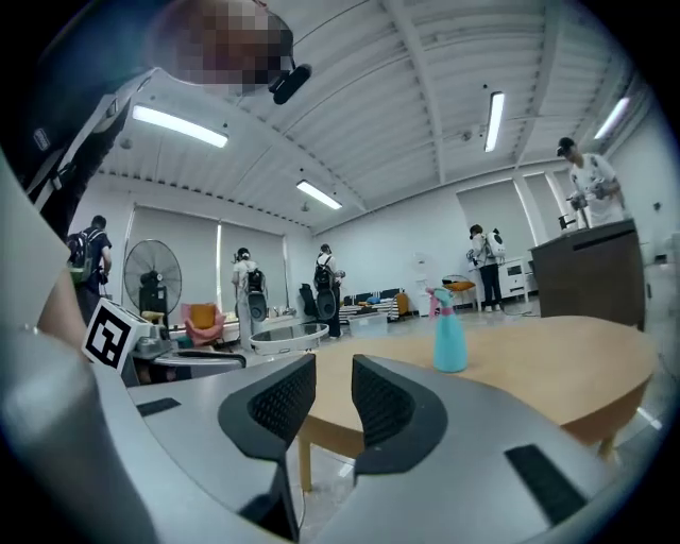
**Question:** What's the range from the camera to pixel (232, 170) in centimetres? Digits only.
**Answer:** 204

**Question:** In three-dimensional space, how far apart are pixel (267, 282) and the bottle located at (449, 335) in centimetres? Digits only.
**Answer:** 374

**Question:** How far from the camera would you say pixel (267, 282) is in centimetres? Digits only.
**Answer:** 354

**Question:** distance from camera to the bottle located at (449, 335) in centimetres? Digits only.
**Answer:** 29

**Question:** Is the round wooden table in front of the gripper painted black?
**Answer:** No, it's a light wood colour.

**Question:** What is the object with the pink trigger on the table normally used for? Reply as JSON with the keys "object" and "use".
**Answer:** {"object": "spray bottle", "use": "spraying liquid as a mist or jet"}

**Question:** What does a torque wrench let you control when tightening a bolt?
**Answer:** How much turning force is applied.

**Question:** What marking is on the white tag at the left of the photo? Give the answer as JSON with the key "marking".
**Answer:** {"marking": "a black and white square code pattern"}

